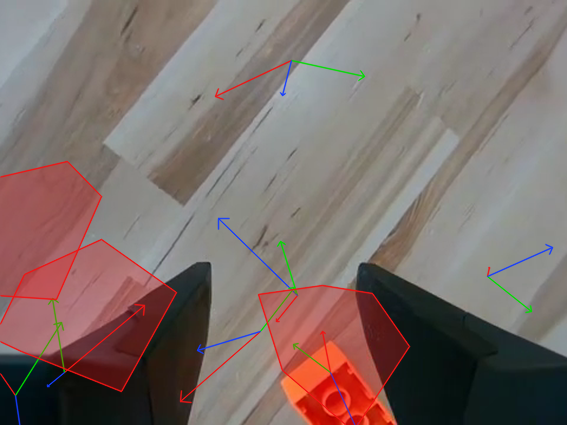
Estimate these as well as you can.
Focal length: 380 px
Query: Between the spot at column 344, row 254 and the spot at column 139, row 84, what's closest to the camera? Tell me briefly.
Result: That's the spot at column 139, row 84.
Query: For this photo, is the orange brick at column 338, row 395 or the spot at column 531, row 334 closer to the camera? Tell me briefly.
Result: The closer one is the orange brick at column 338, row 395.
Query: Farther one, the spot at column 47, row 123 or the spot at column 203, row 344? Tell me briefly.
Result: The spot at column 47, row 123 is the more distant one.
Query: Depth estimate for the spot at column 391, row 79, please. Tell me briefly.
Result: About 19.0 cm from the camera.
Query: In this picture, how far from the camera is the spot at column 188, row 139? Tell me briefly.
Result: Looks like 16.8 cm.
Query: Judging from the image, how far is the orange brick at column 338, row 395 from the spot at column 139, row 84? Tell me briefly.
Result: Roughly 16.5 cm.
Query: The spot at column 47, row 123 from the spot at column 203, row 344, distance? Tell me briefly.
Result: Best guess: 12.1 cm.
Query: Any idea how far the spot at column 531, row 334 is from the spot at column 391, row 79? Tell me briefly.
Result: Looks like 16.4 cm.
